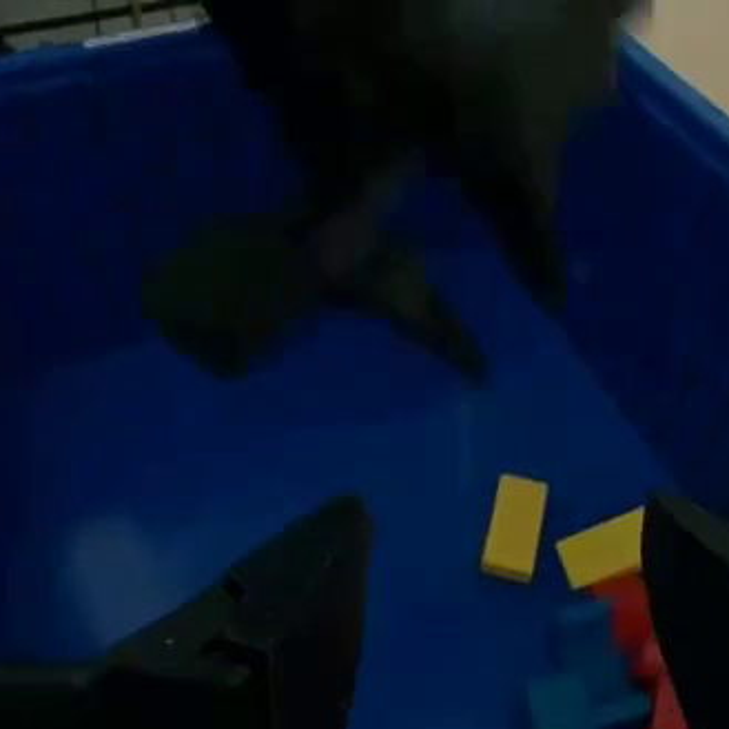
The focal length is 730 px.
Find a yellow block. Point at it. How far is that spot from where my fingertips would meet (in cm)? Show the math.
Where the fingertips would meet: pixel (500, 525), depth ≈ 10.9 cm
Yellow block: pixel (517, 524), depth ≈ 42.3 cm
Forward = object depth - fingertip depth = 42.3 - 10.9 = 31.4 cm
Right of the fingertips ≈ 4.0 cm
Down from the fingertips ≈ 5.2 cm
Straight-line distance = √(forward² + right² + down²) = √(31.4² + 4.0² + 5.2²) = 32.1 cm
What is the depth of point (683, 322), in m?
0.398
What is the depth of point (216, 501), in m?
0.441
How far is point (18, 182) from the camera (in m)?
0.397
